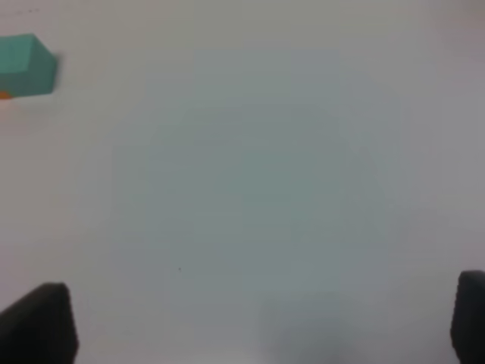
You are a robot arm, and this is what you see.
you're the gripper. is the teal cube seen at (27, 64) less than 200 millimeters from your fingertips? no
